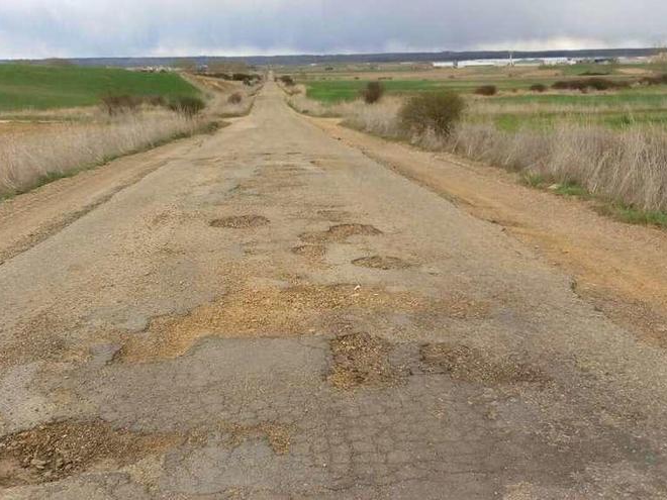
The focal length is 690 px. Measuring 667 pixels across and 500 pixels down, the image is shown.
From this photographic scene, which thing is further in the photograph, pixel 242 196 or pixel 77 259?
pixel 242 196

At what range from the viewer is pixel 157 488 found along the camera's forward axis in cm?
301

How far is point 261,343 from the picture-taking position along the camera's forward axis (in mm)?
4698

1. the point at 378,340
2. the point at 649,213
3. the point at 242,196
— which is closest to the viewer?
the point at 378,340

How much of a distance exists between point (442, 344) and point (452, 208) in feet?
18.7

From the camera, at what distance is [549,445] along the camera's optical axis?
335cm

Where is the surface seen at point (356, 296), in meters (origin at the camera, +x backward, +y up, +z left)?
(-5.71, -0.38, -0.19)

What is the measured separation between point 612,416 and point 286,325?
7.56 ft

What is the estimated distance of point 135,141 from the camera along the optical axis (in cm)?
2289

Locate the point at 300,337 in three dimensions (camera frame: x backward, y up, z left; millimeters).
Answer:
(-4792, -610, 229)

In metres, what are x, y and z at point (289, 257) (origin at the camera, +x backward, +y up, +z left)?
(-7.13, -0.07, 0.46)

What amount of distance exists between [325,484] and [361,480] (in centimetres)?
16

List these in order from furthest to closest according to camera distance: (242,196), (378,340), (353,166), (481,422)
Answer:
1. (353,166)
2. (242,196)
3. (378,340)
4. (481,422)

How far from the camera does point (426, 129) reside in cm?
2323

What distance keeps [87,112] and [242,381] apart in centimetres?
4777

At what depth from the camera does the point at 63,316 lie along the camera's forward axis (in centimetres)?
537

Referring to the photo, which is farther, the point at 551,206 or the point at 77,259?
the point at 551,206

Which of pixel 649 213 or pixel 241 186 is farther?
pixel 241 186

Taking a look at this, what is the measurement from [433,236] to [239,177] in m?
6.69

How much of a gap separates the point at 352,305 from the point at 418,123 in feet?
64.0

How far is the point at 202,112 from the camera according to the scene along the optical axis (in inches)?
1646

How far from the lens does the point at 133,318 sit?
208 inches

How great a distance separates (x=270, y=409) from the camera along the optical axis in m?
3.73
